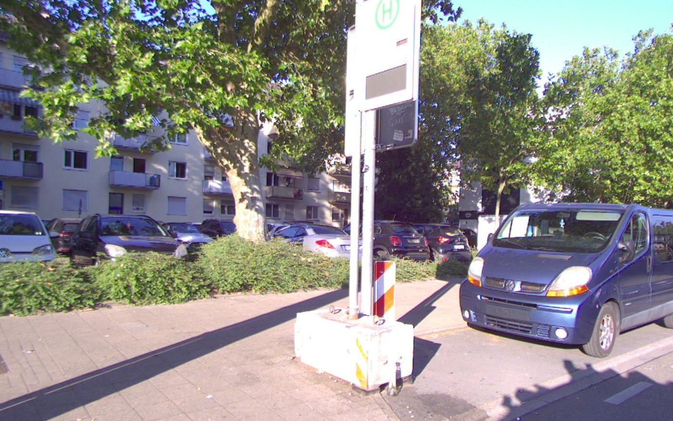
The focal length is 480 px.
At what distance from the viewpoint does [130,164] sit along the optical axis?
3653 cm

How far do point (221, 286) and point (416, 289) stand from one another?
425cm

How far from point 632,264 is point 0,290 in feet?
27.0

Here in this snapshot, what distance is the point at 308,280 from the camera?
9.86 metres

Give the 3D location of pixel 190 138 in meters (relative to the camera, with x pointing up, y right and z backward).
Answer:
(5.64, -12.07, -39.64)

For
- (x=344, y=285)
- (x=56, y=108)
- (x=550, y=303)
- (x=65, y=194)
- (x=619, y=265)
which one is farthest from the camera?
(x=65, y=194)

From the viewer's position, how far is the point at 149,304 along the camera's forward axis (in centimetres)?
725

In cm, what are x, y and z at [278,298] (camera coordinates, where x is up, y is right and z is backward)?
(-148, -101, -834)

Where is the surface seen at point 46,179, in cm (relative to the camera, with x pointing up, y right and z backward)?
(201, -2000, -3290)

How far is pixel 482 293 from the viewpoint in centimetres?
642

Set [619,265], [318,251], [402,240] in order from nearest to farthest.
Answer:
1. [619,265]
2. [318,251]
3. [402,240]

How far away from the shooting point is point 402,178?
33.8 metres

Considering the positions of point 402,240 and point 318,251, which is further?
point 402,240

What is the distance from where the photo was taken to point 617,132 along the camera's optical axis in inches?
1139

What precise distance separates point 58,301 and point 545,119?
16209mm

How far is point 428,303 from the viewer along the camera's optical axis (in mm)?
8742

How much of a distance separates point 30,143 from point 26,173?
249 cm

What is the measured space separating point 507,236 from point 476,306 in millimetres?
1304

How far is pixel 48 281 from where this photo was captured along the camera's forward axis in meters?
6.69

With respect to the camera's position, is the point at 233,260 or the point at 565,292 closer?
the point at 565,292

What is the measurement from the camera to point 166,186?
38.3m

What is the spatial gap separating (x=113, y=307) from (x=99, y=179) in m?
31.8

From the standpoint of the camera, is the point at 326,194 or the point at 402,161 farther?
the point at 326,194
